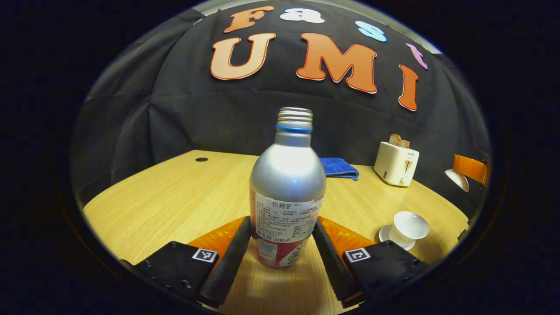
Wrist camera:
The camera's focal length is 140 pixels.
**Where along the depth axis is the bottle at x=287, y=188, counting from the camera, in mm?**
88 millimeters

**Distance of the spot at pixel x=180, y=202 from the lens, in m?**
0.246 meters

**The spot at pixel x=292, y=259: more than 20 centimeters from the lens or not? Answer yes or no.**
no

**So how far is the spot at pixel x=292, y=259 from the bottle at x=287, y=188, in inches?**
4.3 inches

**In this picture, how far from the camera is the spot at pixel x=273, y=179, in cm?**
9.1 centimeters

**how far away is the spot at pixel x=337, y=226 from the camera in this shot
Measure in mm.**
112 millimeters

